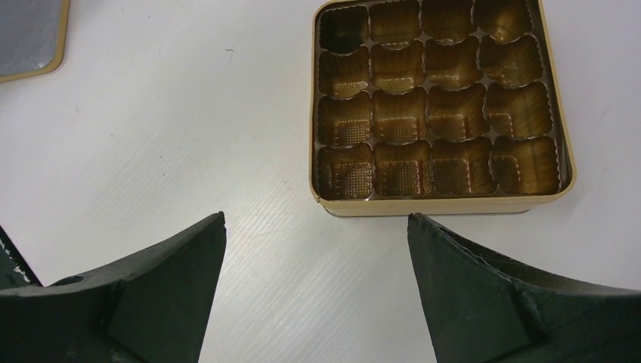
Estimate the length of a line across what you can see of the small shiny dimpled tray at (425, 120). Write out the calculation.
Real size ≈ 17.9 cm
Opposite edges: (311, 108), (562, 108)
Apparent size = 562 - 311 = 251 px
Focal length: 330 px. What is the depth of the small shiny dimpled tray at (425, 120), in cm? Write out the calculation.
Depth = focal length · real size / apparent size = 330 · 17.9 / 251 = 23.5 cm
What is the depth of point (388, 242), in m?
0.278
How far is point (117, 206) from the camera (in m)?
0.332
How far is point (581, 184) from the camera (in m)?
0.264
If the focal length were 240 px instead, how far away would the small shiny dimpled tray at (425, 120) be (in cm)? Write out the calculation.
Depth = focal length · real size / apparent size = 240 · 17.9 / 251 = 17.1 cm
